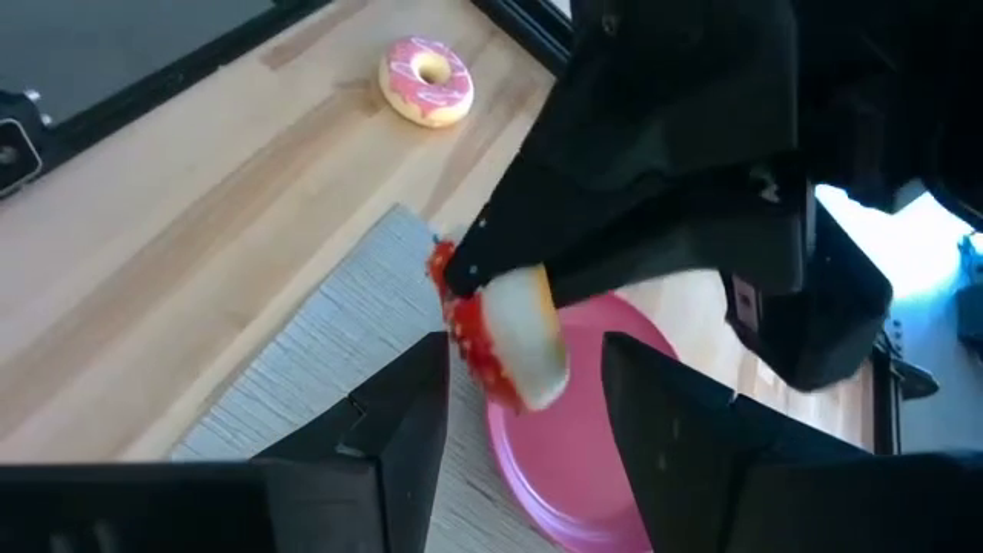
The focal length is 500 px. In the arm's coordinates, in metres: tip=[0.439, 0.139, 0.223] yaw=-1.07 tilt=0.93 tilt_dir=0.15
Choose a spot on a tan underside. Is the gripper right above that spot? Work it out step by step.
Tan underside: at (510, 329)
Where the gripper would land: (537, 361)
Offset right in the image ≈ -0.010 m
Offset up in the image ≈ 0.002 m
Image right, in the arm's axes = (cos(yaw), sin(yaw)) = (cos(-1.07), sin(-1.07)) = (0.480, -0.877)
Image up, in the arm's axes = (-sin(yaw), cos(yaw)) = (0.877, 0.480)
Move = offset right · image right + offset up · image up = -0.010 · (0.480, -0.877) + 0.002 · (0.877, 0.480) = (-0.003, 0.010) m
Goal = tip + move = (0.439, 0.139) + (-0.003, 0.010) = (0.436, 0.149) m
Distance to move = √((-0.003)² + 0.010²) = 0.010 m
Lined up (within 0.02 m)? 0.010 < 0.02, so yes
